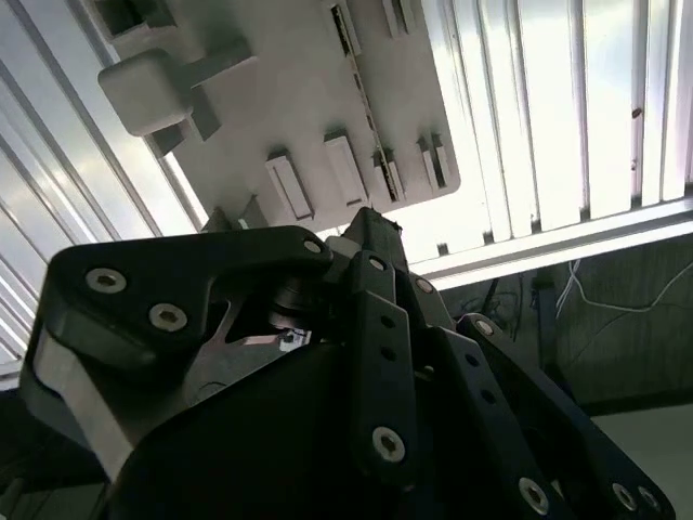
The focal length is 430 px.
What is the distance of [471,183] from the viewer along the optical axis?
0.35m

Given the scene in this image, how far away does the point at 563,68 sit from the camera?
11.74 inches

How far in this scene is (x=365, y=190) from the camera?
1.107ft

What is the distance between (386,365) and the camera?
8.0 centimetres

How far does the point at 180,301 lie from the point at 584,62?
327 mm

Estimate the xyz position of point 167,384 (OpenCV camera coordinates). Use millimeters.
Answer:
(-30, 22, 73)

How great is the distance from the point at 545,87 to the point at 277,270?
0.29m

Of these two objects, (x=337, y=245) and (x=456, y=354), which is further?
(x=337, y=245)

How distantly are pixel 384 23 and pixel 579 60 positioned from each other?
13.9cm

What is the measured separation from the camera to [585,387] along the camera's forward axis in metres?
1.63

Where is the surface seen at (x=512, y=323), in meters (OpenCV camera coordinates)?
(0.582, 0.228, 1.482)

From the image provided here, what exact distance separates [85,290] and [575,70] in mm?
337

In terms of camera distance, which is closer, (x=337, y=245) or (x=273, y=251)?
(x=273, y=251)

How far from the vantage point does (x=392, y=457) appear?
0.205ft

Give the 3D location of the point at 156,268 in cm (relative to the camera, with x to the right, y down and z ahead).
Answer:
(-3.5, 0.2, 8.0)

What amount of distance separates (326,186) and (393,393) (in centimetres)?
28.1

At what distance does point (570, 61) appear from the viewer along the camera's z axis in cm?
29.6

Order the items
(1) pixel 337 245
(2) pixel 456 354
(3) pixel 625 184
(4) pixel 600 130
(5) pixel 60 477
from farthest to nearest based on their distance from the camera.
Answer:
(5) pixel 60 477, (3) pixel 625 184, (4) pixel 600 130, (1) pixel 337 245, (2) pixel 456 354

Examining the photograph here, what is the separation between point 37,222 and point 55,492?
2230 millimetres

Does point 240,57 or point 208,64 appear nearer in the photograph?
point 208,64

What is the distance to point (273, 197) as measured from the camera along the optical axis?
35.1cm

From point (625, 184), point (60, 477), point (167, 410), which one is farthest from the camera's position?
point (60, 477)

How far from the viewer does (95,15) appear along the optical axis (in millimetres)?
252
